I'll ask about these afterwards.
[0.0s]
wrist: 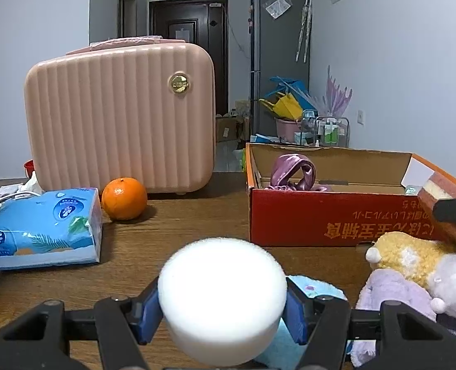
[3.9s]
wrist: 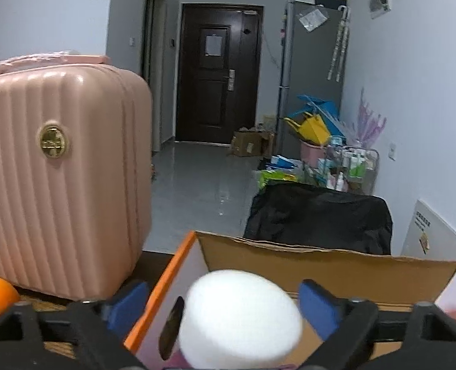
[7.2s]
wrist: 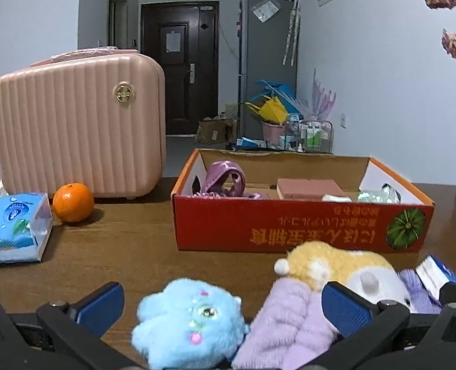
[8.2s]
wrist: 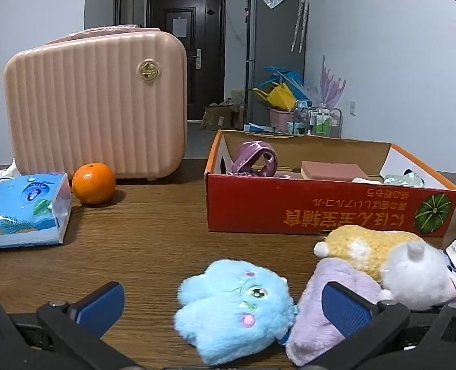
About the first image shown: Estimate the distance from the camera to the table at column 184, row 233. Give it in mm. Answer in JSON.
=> {"estimate_mm": 380}
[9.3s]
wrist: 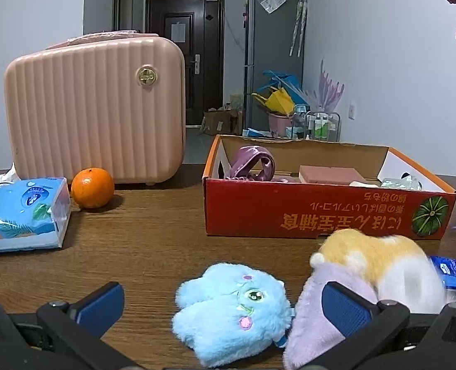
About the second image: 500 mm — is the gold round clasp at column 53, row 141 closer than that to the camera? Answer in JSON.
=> {"estimate": true}
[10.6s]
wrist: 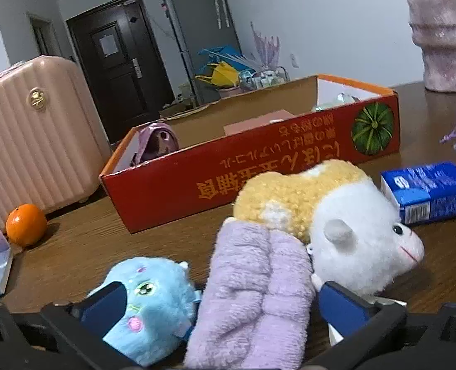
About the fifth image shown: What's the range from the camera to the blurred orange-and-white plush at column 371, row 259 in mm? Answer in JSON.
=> {"estimate_mm": 233}
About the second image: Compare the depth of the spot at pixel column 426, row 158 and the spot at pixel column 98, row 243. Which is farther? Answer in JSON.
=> {"estimate": "spot at pixel column 426, row 158"}
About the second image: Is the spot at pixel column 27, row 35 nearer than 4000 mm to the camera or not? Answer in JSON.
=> {"estimate": true}
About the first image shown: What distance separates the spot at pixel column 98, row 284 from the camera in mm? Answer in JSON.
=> {"estimate_mm": 280}
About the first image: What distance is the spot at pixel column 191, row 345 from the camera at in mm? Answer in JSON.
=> {"estimate_mm": 105}
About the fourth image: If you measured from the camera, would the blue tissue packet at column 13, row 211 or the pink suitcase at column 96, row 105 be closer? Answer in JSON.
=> {"estimate": "blue tissue packet"}
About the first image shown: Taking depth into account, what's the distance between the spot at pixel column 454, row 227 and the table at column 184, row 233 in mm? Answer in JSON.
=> {"estimate_mm": 300}
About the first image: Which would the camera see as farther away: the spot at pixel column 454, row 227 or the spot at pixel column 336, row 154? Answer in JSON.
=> {"estimate": "spot at pixel column 336, row 154"}
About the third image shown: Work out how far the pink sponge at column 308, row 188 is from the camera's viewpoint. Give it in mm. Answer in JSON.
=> {"estimate_mm": 477}
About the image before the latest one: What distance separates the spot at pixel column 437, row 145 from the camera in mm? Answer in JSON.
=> {"estimate_mm": 1000}
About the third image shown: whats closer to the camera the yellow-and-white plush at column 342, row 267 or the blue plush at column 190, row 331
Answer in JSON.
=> {"estimate": "blue plush"}
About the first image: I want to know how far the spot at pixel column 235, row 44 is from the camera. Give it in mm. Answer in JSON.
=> {"estimate_mm": 4370}
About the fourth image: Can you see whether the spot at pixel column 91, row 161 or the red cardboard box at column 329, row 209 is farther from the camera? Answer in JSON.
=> {"estimate": "spot at pixel column 91, row 161"}
